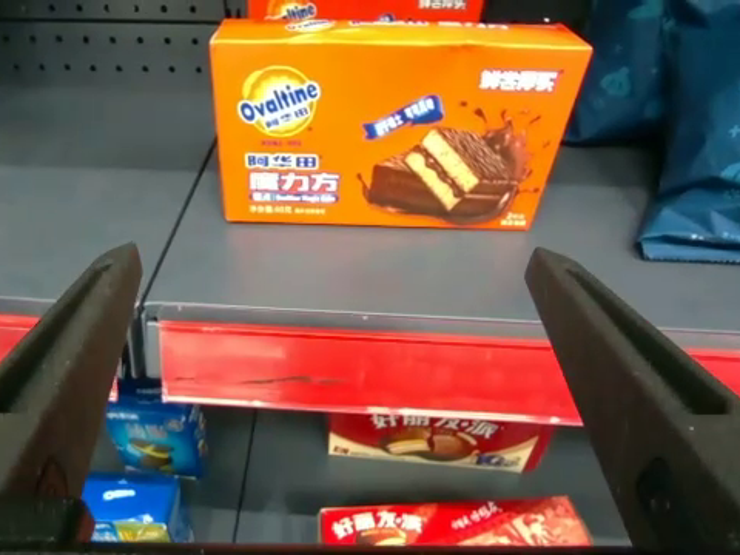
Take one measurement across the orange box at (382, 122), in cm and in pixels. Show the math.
Physical span ≈ 18.3 cm
Edges: (215, 118), (564, 128)
Span in pixels = √((564 - 215)² + (128 - 118)²) = 349 px
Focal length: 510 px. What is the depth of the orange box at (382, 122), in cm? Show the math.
Distance = focal length × physical span / span in pixels = 510 × 18.3 / 349 = 26.7 cm
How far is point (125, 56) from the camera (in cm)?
44.7
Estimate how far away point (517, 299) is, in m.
0.26
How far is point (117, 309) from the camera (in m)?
0.11
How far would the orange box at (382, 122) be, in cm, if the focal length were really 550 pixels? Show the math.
Distance = focal length × physical span / span in pixels = 550 × 18.3 / 349 = 28.8 cm
